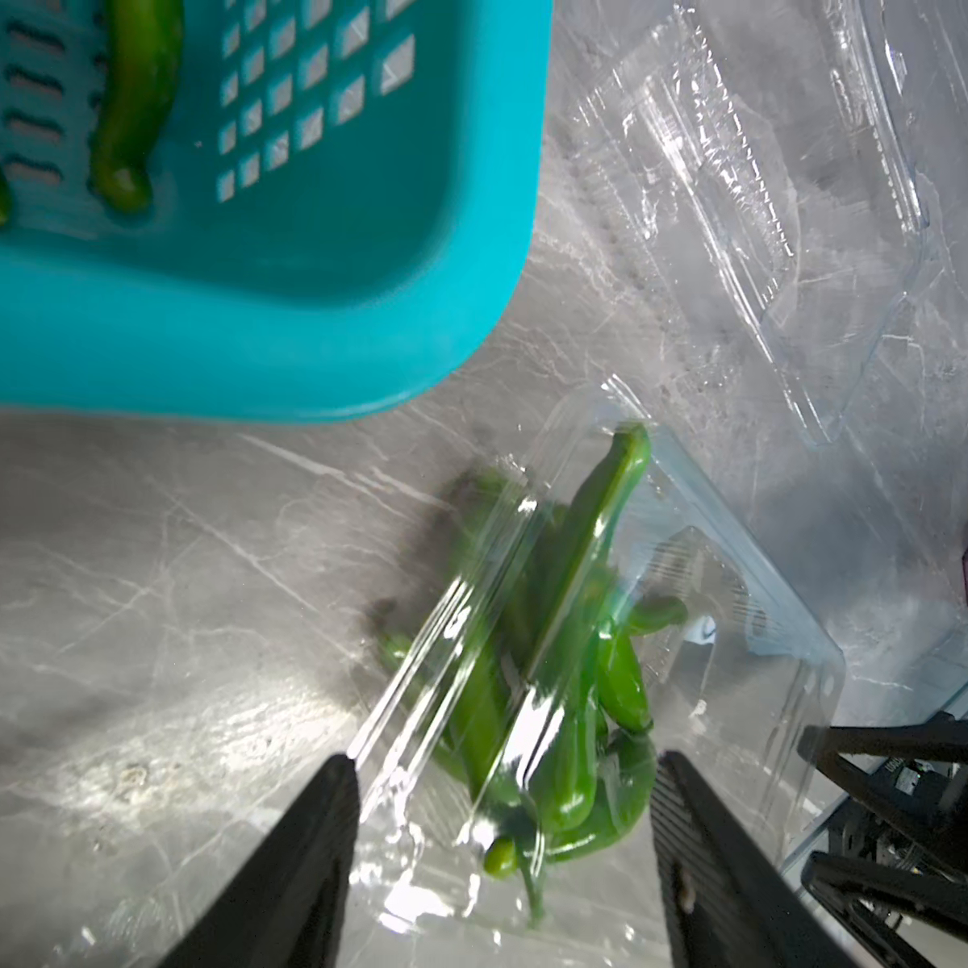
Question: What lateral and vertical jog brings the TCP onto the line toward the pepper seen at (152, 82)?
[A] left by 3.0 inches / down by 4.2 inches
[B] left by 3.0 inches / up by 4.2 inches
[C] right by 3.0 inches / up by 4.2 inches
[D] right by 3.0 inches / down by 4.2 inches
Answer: B

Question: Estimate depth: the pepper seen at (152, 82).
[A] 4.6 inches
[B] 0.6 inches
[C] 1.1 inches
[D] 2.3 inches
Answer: A

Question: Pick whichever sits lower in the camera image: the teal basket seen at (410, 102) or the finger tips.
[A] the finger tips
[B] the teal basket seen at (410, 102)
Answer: A

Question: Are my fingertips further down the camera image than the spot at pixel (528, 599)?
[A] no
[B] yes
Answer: B

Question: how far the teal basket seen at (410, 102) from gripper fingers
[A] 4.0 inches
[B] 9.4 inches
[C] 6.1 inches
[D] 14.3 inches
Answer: A

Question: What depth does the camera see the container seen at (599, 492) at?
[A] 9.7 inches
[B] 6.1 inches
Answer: B

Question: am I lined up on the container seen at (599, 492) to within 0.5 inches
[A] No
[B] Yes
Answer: A

